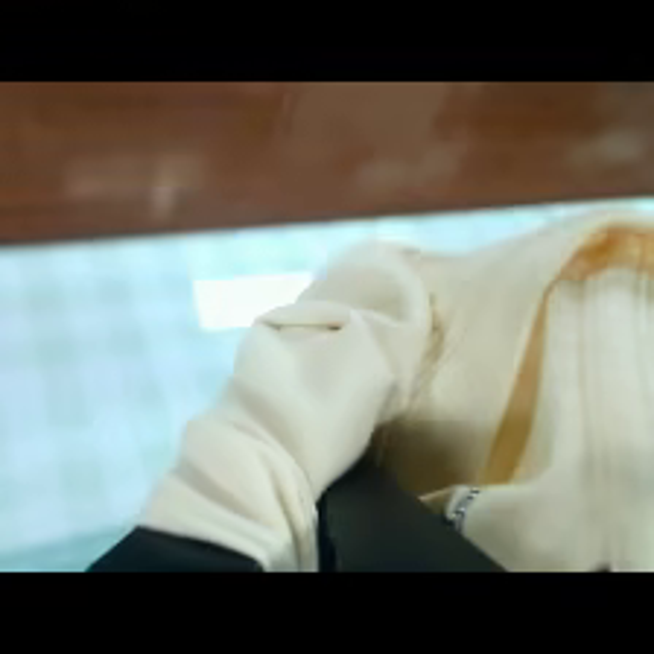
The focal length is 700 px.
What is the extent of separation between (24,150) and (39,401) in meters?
0.374

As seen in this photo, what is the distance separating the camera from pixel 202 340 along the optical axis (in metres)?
0.780

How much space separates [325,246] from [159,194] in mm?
224

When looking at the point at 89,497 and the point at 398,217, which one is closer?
the point at 89,497

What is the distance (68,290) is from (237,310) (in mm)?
189

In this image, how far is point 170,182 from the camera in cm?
91.6

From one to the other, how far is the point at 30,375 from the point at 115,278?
15.6cm

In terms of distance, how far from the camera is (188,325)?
2.585ft

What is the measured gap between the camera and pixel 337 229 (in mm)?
943

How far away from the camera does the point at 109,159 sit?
0.914 metres

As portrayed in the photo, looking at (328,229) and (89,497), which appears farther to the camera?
(328,229)

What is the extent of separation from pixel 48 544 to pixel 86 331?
235 millimetres

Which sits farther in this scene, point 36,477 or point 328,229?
point 328,229

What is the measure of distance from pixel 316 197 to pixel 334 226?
0.057 meters

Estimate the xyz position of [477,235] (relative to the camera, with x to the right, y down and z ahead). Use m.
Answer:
(0.248, -0.149, 1.011)

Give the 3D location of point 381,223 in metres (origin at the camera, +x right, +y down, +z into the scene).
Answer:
(0.105, -0.160, 0.973)

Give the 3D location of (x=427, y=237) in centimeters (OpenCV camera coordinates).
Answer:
(17.1, -14.0, 97.9)

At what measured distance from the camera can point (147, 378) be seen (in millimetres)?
731

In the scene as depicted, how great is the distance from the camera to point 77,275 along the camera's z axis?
0.785 metres

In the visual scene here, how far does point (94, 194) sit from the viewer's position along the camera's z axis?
2.852ft

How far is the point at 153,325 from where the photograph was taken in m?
0.776
